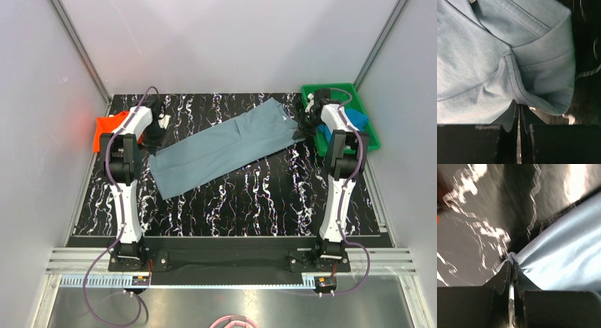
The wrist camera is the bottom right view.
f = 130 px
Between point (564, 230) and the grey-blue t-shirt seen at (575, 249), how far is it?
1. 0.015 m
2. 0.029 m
2
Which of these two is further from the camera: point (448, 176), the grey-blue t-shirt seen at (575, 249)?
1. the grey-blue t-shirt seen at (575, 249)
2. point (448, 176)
1
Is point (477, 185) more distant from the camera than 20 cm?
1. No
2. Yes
1
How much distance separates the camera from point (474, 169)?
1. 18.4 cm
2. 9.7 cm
2
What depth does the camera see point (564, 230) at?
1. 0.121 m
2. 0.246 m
1
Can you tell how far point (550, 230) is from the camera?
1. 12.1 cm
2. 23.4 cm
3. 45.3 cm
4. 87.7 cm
1
